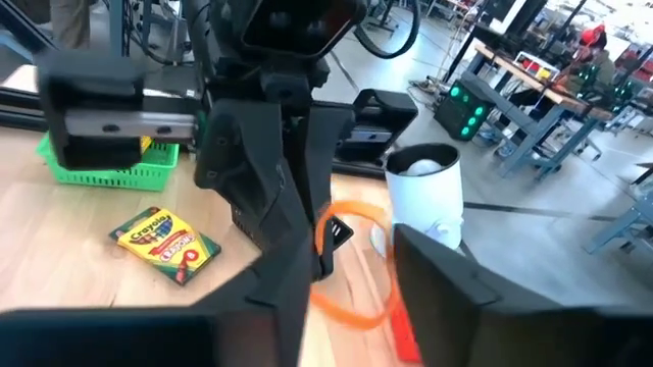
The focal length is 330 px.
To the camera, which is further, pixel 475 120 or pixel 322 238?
pixel 475 120

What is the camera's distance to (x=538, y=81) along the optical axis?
2952 millimetres

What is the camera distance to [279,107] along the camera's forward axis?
150 millimetres

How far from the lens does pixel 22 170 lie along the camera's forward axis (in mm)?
426

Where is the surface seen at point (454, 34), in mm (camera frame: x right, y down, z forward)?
(2068, -2365, 5276)

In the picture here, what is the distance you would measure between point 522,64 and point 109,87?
388.2 cm

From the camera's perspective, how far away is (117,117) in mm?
138

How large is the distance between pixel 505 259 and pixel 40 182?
2404 mm

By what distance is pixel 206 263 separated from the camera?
411 mm

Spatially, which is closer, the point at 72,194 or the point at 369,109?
the point at 369,109

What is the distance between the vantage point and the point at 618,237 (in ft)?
9.035

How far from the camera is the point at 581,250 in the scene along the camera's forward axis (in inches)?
103.78

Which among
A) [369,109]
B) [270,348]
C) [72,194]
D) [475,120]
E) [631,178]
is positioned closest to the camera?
[270,348]

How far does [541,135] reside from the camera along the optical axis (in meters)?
2.906

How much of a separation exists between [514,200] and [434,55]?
3033 mm

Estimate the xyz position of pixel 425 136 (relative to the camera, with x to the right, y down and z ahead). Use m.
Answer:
(0.997, -0.453, 3.285)

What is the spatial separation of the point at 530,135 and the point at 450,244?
3000 mm

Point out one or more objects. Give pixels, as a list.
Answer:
- band [351,267]
